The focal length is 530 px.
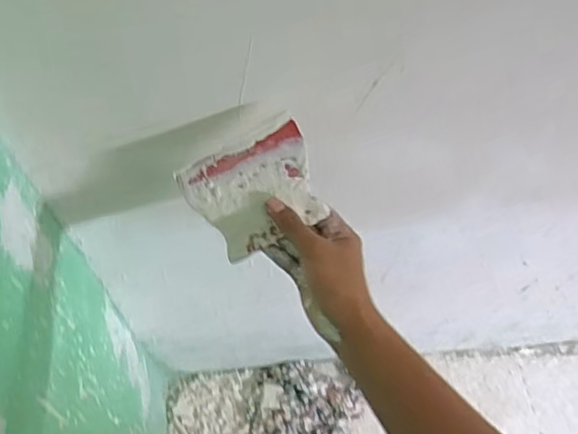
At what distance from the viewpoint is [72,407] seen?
647 millimetres

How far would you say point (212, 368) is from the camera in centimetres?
140.6

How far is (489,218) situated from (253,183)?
3.729ft

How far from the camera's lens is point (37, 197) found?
58.0 centimetres

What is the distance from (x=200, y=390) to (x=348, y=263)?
1.065 meters

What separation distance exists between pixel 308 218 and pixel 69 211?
317mm

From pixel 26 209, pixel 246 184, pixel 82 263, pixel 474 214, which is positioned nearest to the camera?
pixel 246 184

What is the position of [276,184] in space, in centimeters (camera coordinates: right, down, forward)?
(-1.2, -3.0, 49.6)

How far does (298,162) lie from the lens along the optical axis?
0.491m

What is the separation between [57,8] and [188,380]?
3.572 feet

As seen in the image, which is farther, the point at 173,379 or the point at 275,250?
the point at 173,379

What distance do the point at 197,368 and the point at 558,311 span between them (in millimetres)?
887

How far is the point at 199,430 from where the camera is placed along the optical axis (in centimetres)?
133.9

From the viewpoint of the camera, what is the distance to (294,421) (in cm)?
132.9

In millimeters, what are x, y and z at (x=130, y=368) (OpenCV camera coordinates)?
(-305, 290, 991)

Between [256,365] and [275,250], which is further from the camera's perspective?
[256,365]

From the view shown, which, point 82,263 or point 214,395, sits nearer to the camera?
point 82,263

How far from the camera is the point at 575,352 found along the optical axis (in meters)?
1.500

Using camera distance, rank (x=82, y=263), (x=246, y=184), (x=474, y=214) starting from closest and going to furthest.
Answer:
(x=246, y=184) < (x=82, y=263) < (x=474, y=214)

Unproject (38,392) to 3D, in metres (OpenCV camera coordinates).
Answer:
(-0.268, 0.188, 0.545)

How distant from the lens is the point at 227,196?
499mm

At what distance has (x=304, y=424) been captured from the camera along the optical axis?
4.357ft

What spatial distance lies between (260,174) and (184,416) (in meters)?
1.044
